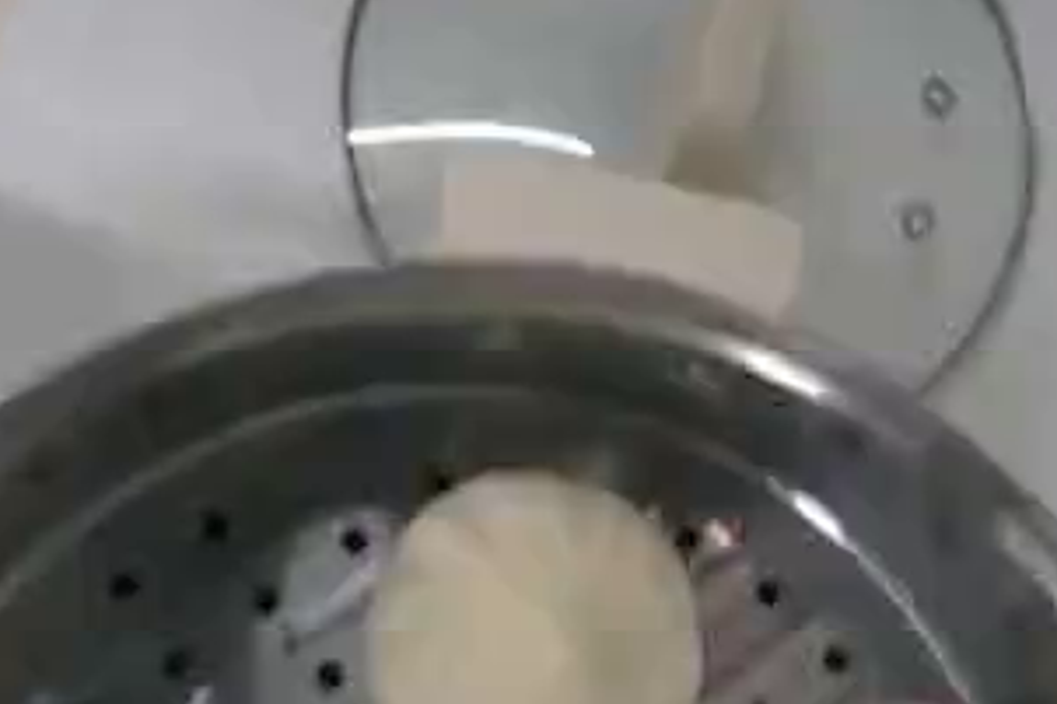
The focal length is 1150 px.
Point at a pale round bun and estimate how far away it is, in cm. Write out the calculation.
Position in the image: (533, 632)
Edges: (369, 646), (698, 646)
Size in pixels = 698 - 369 = 329 px
Actual size ≈ 6.7 cm
Depth = focal length * actual size / size in pixels = 1150 * 6.7 / 329 = 23.4 cm
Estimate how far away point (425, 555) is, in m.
0.227
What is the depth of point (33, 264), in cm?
43.5
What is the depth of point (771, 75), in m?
0.474
